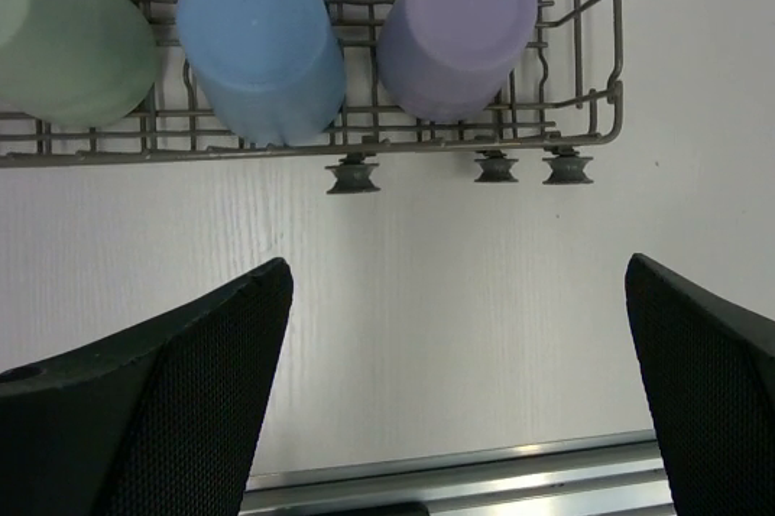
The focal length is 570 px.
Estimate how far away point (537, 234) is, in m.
0.409
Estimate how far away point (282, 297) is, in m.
0.144
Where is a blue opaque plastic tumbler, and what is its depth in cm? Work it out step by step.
Position in the image: (259, 44)
Edge pixels: (194, 71), (331, 27)
Size in pixels = sqrt((331 - 194)^2 + (71 - 27)^2) = 144 px
Physical size: about 5.8 cm
Distance = focal length * physical size / size in pixels = 570 * 5.8 / 144 = 23.0 cm
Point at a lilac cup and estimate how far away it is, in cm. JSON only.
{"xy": [456, 35], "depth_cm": 24.8}
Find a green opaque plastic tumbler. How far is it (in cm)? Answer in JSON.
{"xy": [73, 54], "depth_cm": 25.3}
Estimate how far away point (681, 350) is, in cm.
10.7
